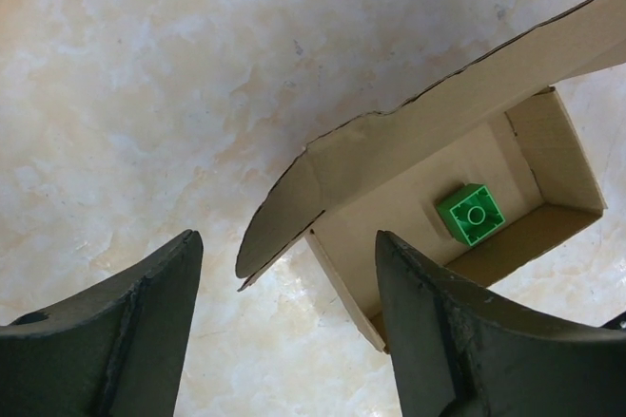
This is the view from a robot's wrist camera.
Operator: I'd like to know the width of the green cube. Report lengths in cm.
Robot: 3.8 centimetres
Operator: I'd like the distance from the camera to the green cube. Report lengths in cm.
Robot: 28.5 centimetres
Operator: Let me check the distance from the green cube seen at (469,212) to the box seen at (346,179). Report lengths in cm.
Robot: 19.2 centimetres
